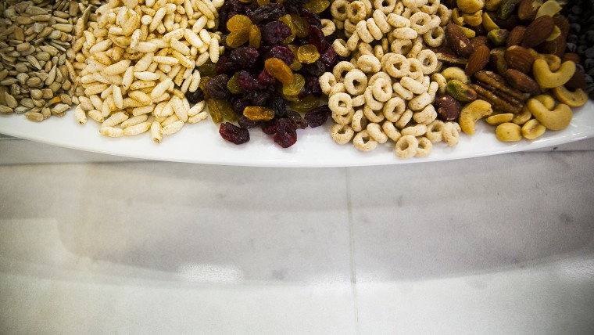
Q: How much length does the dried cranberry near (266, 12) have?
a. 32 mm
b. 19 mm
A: b
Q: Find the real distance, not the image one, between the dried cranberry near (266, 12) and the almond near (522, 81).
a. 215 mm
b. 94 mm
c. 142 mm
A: c
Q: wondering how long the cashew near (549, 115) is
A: 25 mm
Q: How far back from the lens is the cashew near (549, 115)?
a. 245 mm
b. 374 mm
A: a
